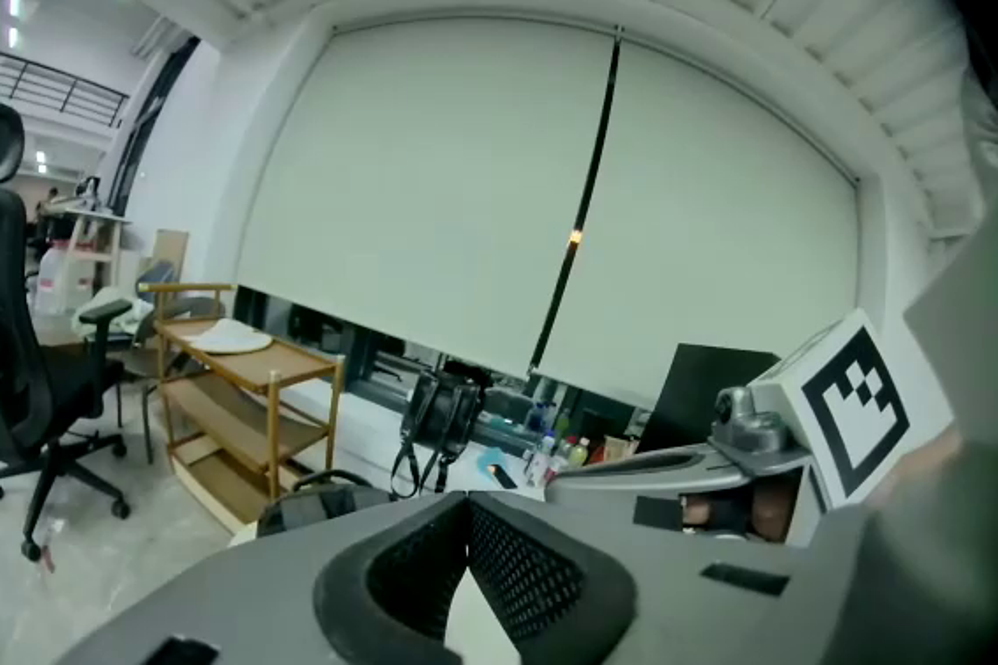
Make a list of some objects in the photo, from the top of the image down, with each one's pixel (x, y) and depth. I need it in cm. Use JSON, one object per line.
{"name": "white roller blind", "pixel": [423, 183], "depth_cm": 95.8}
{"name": "white plate", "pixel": [227, 335], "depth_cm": 63.0}
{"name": "black backpack", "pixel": [444, 407], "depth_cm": 94.0}
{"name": "black monitor", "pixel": [682, 416], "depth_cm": 55.4}
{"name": "black backpack", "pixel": [312, 500], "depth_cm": 37.8}

